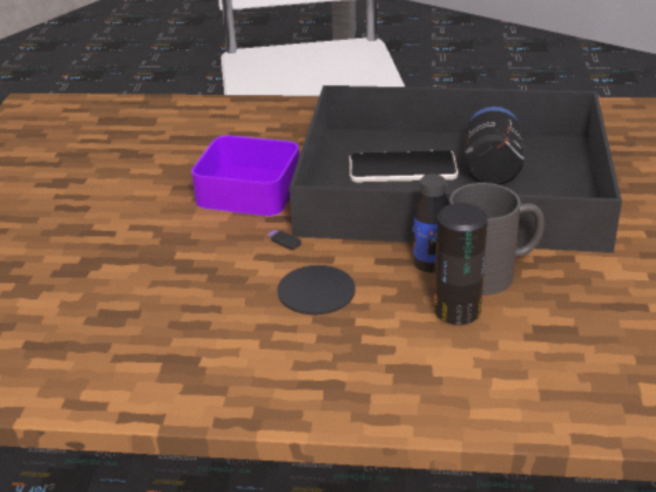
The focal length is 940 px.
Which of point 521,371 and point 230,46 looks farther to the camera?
point 230,46

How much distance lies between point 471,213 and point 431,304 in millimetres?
140

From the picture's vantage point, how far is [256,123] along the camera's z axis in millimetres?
1485

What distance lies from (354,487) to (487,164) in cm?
84.2

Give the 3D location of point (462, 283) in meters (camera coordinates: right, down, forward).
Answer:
(0.146, 0.041, 1.022)

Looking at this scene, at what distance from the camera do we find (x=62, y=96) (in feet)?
5.219

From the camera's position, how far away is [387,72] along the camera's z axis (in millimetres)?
2359

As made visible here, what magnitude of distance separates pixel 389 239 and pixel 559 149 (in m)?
0.341

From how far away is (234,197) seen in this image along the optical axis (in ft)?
4.124

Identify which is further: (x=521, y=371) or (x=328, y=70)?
(x=328, y=70)

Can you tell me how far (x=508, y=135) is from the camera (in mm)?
1258

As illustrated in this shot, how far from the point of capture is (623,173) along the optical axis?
131.9cm

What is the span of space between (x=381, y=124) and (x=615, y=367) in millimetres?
583

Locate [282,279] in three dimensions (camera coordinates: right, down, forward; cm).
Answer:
(-5.5, 4.1, 113.5)

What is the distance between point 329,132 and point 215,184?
0.856ft

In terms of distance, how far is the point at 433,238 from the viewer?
111.5 cm

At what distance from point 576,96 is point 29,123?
85.8cm

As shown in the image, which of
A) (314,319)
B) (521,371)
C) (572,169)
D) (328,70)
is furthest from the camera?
(328,70)

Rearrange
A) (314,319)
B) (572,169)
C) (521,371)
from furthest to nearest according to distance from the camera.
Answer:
(572,169)
(314,319)
(521,371)

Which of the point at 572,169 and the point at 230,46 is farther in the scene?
the point at 230,46

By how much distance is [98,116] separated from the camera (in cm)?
152.5

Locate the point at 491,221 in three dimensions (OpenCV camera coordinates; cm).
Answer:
(18.1, -2.7, 104.5)

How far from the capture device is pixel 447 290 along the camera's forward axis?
3.390 ft
